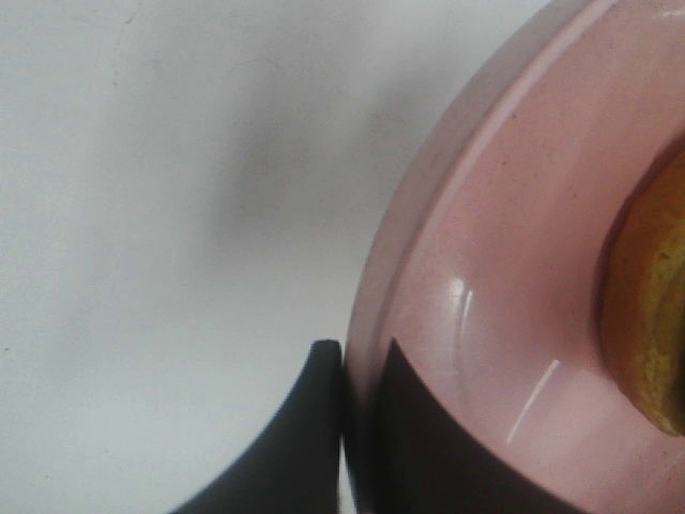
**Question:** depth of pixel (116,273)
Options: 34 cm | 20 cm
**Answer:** 20 cm

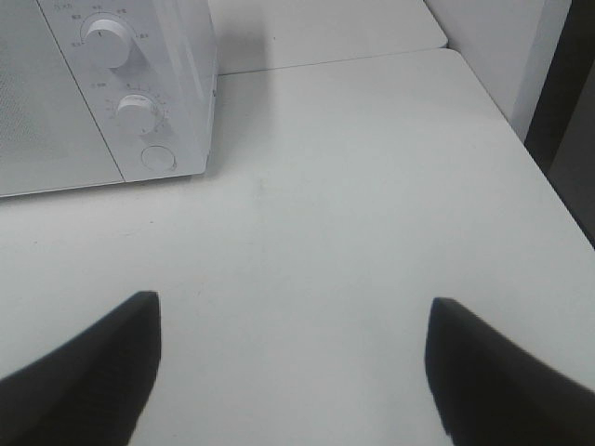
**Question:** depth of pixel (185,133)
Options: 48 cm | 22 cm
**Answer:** 48 cm

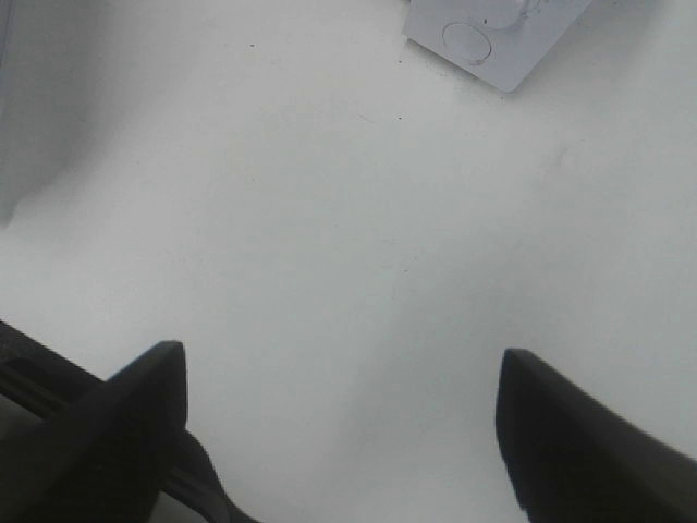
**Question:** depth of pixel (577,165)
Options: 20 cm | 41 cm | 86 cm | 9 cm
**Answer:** 41 cm

